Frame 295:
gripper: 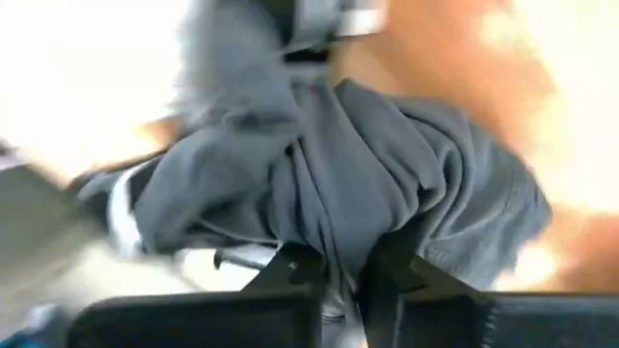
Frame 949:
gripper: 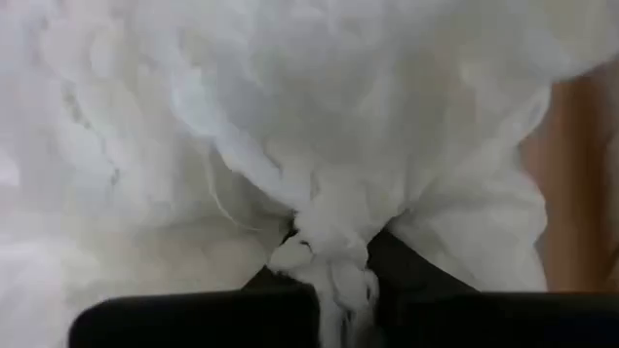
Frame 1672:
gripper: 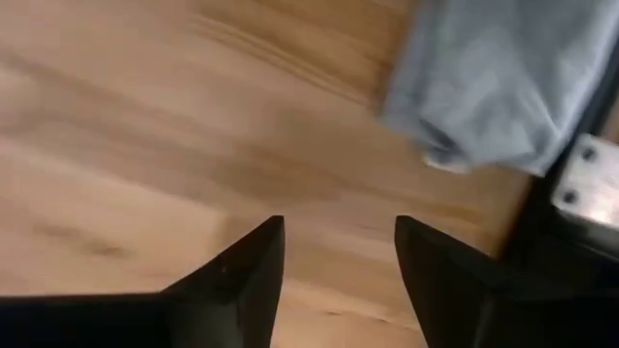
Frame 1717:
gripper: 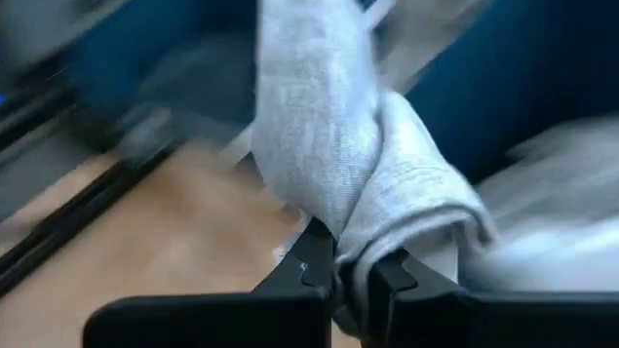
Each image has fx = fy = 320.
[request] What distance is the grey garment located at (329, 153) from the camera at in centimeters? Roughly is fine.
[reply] Maybe 10 cm.
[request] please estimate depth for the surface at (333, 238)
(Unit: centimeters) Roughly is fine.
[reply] Somewhere near 9 cm.
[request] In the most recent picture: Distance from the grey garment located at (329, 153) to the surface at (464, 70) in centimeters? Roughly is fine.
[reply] That's roughly 21 cm.
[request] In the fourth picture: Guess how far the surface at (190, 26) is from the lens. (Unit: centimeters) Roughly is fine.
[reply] It's 59 cm away.
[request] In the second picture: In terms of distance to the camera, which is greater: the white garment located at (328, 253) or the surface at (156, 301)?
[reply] It would be the white garment located at (328, 253).
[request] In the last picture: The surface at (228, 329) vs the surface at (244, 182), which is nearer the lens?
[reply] The nearer one is the surface at (228, 329).
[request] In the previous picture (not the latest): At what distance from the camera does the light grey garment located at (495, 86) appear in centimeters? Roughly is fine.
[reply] Estimated at 20 cm.
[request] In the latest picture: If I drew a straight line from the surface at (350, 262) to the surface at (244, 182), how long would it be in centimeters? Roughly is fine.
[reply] Close to 49 cm.
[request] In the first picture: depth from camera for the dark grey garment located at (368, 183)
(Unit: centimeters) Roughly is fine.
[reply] The camera is 9 cm from the dark grey garment located at (368, 183).
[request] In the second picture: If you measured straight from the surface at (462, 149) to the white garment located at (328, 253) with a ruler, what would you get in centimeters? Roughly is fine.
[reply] Best guess: 5 cm.
